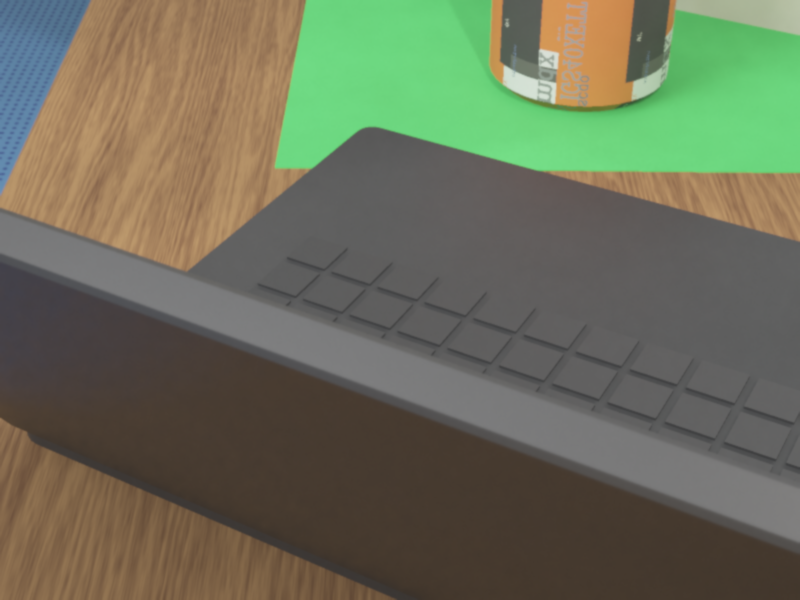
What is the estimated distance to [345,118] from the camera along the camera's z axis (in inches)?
23.72

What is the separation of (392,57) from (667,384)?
27.9cm

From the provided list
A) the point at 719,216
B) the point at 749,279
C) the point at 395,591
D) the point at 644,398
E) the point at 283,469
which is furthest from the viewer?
the point at 719,216

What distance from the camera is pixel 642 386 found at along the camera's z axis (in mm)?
430

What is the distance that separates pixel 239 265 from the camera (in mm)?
487

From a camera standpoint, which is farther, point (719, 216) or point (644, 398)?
point (719, 216)

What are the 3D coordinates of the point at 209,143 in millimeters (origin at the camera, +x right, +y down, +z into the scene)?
(-83, -68, 585)

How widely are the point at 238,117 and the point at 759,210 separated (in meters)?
0.231

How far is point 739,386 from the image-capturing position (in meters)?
0.430

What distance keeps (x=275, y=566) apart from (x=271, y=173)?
22.2 cm

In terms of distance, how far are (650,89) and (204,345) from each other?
1.481ft

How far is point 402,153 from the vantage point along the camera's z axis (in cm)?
55.3

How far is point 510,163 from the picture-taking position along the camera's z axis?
21.50 inches

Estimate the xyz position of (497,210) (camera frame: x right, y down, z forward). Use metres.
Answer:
(0.038, -0.034, 0.517)

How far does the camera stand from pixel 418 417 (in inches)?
6.84

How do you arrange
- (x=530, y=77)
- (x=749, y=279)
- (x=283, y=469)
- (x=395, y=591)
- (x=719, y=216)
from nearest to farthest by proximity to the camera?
(x=283, y=469), (x=395, y=591), (x=749, y=279), (x=719, y=216), (x=530, y=77)

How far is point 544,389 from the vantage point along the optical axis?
0.430m

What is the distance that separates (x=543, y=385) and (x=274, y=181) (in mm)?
178

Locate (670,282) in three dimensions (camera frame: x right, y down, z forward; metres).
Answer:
(0.096, -0.006, 0.478)

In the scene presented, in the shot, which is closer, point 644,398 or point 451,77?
point 644,398

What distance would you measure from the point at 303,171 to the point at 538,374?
0.574 feet

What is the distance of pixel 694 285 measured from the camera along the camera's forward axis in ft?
1.564
